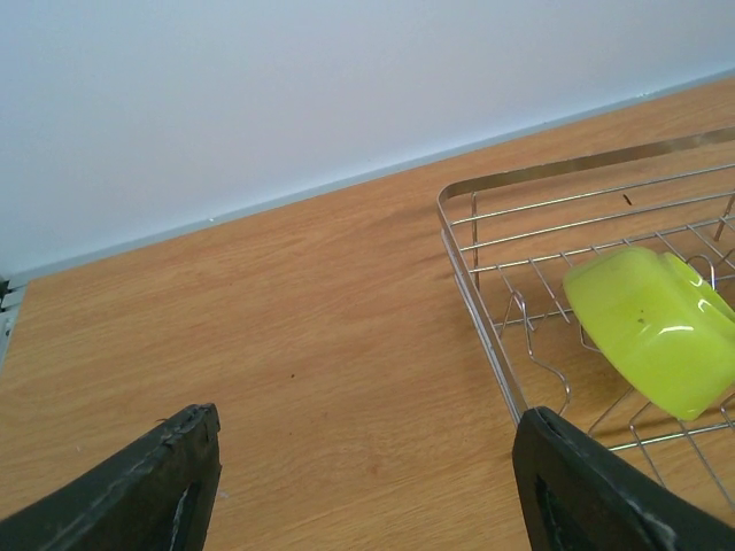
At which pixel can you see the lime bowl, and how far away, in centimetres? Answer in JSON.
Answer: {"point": [654, 327], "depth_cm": 24.0}
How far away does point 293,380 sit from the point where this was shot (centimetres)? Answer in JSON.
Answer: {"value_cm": 37.8}
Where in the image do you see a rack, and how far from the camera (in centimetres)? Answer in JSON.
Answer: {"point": [477, 299], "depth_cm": 28.8}
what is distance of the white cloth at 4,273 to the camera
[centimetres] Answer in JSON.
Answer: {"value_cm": null}
